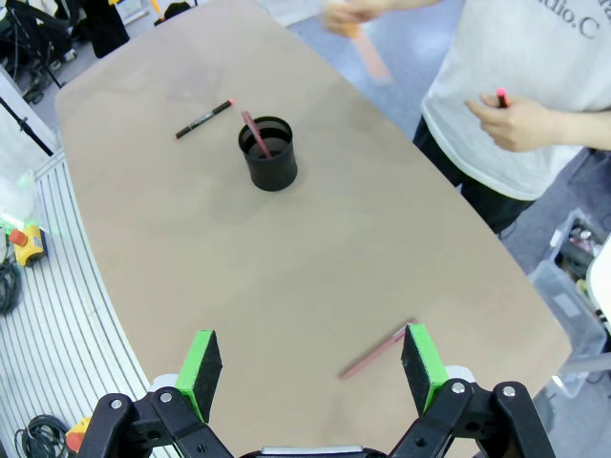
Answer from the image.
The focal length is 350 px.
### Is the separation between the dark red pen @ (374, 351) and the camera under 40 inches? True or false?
True

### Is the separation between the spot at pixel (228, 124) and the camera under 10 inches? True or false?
False

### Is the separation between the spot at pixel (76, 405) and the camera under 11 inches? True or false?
False

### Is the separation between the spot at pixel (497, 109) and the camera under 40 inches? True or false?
True

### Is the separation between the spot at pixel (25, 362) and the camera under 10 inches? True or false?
False

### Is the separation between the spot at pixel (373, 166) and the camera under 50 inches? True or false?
True

